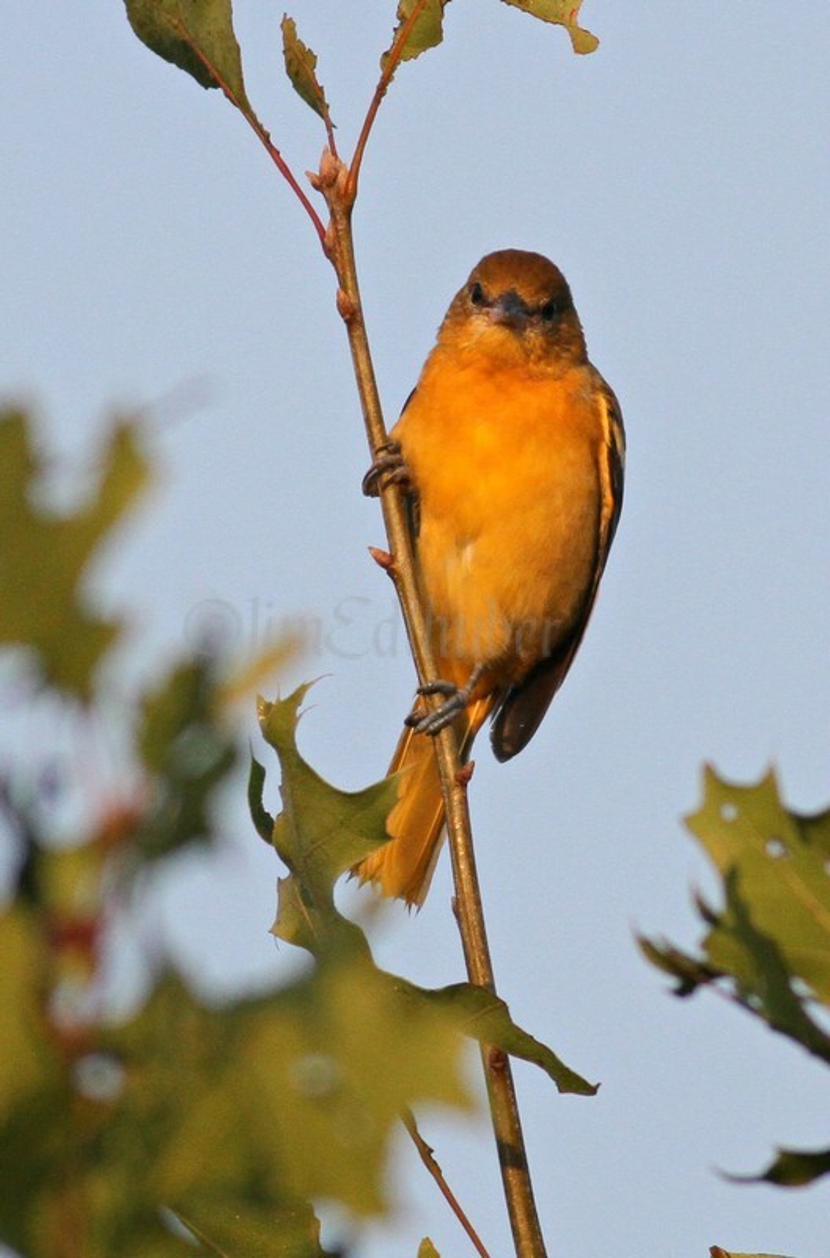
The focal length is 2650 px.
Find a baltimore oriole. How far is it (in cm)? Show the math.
Location: (497, 527)
Edges: (422, 900), (539, 258)
Size in the image = sqrt((539 - 422)**2 + (900 - 258)**2) = 653 px
Actual size ~ 16.3 cm
Depth = focal length * actual size / size in the image = 2650 * 16.3 / 653 = 66.1 cm
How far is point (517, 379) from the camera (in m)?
0.664
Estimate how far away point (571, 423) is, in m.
0.664
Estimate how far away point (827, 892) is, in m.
0.368
